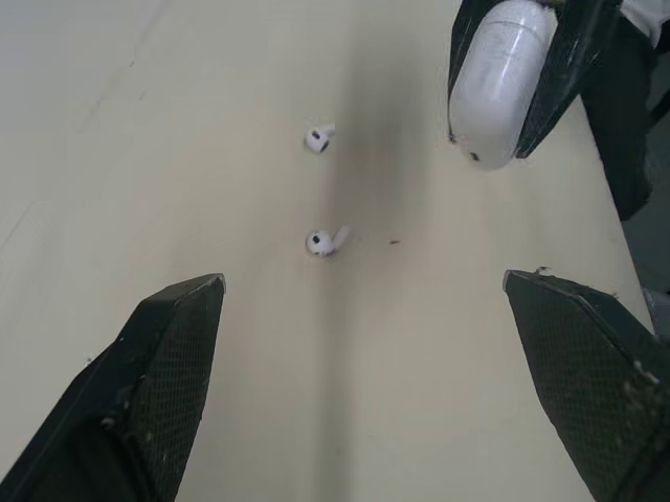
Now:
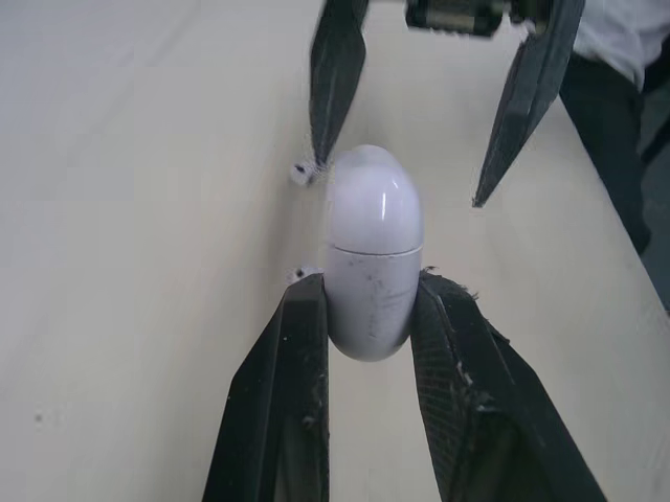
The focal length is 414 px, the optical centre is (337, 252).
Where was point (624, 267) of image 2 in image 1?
[608, 240]
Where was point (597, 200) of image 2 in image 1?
[591, 175]
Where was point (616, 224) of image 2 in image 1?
[606, 199]
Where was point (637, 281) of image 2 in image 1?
[617, 254]
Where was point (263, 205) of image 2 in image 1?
[280, 171]
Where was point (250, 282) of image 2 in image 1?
[270, 244]
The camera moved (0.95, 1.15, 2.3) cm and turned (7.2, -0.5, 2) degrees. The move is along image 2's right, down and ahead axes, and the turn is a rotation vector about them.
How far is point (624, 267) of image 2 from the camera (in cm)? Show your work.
Same point in image 1: (608, 240)
Lens distortion: small
With the camera's turn undone = (608, 240) rotated by (-7.2, 0.5, -2) degrees = (614, 283)
Shift in y = 283 - 267 = 16 px
Pixels from centre = 283 - 252 = 31 px
Depth = (focal length × move down - pixels from centre × move ahead) / shift = (414 × 1.15 - 31 × 2.3) / 16 = (476.1 - 71.3) / 16 = 404.8 / 16 = 25.3 cm
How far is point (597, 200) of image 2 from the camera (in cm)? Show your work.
Same point in image 1: (591, 175)
Lens distortion: small
With the camera's turn undone = (591, 175) rotated by (-7.2, 0.5, -2) degrees = (590, 219)
Shift in y = 219 - 200 = 19 px
Pixels from centre = 219 - 252 = -33 px
Depth = (focal length × move down - pixels from centre × move ahead) / shift = (414 × 1.15 - (-33) × 2.3) / 19 = (476.1 - (-75.9)) / 19 = 552 / 19 = 29.1 cm
